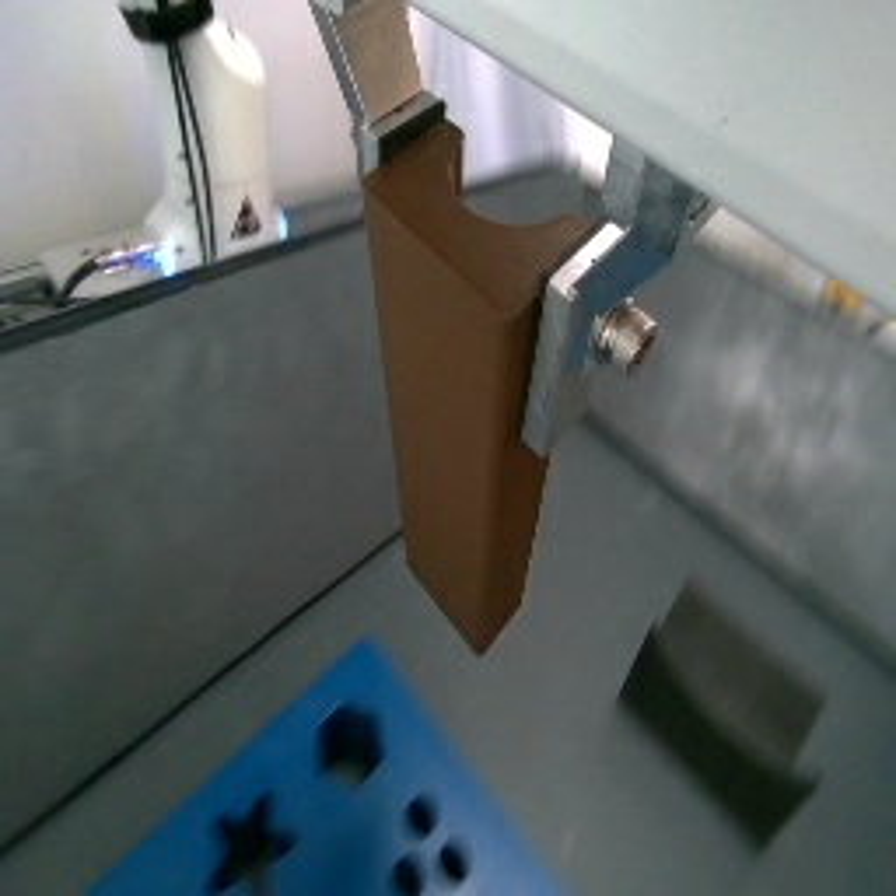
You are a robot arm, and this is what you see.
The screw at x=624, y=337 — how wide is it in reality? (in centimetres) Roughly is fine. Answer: 1 cm
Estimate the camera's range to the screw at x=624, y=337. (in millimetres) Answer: 108 mm
